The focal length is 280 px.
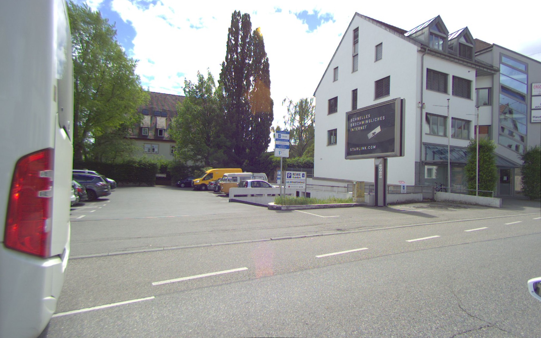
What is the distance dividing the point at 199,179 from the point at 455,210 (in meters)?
24.9

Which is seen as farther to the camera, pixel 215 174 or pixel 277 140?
pixel 215 174

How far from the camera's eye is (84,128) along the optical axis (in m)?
1.81

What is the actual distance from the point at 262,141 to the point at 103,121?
45805mm

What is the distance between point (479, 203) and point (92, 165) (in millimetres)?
18984

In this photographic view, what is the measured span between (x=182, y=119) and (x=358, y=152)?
28022 millimetres

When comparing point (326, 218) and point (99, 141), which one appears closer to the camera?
point (99, 141)

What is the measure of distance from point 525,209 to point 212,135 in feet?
116

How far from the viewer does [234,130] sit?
45.1 meters

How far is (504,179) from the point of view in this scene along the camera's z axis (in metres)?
25.1

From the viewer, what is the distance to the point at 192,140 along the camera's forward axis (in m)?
39.2

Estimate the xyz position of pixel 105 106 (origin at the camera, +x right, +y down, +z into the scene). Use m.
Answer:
(-1.12, -0.41, 1.85)

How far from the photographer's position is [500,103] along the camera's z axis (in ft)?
78.6

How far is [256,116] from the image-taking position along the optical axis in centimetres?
4695

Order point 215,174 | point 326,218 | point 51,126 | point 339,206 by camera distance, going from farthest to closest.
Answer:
point 215,174
point 339,206
point 326,218
point 51,126

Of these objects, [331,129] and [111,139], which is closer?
[111,139]

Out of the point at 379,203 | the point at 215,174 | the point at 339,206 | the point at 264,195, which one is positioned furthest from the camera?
the point at 215,174

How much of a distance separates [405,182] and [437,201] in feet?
14.2

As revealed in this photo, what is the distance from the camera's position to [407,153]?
20.6 m

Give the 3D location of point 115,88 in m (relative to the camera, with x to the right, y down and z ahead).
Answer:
(-1.07, -0.54, 1.89)

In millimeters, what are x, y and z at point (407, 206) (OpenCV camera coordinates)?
(6904, 1715, 14154)

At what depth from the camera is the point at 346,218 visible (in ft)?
33.0

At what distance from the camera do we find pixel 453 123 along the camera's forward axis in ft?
73.9
